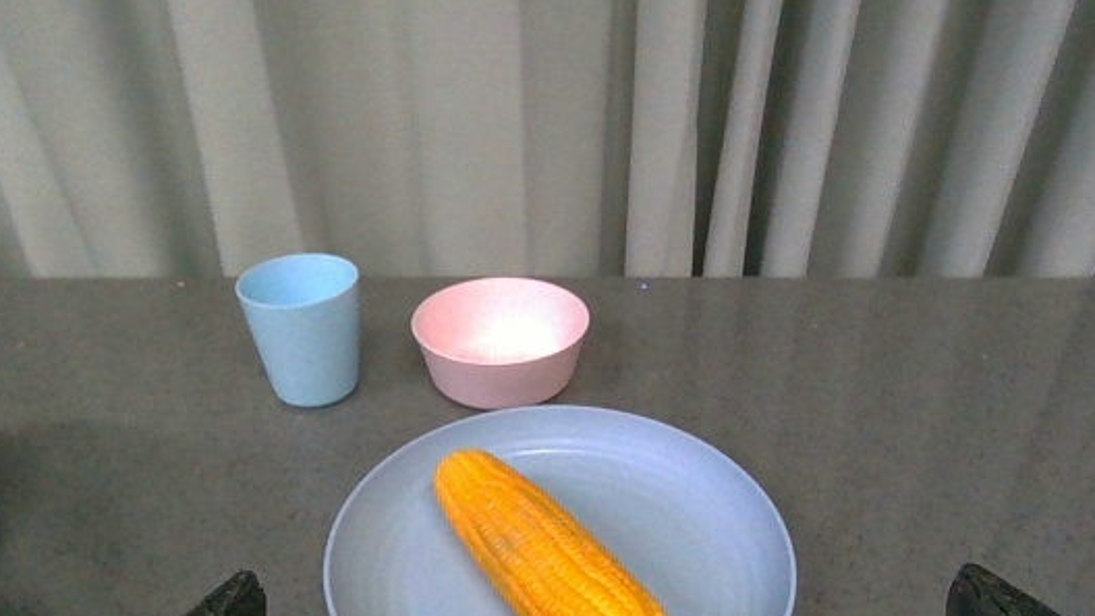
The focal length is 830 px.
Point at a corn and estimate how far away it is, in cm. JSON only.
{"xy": [550, 567], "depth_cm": 36.5}
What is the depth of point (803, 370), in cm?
59.9
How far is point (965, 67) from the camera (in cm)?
64.9
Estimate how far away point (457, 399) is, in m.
0.560
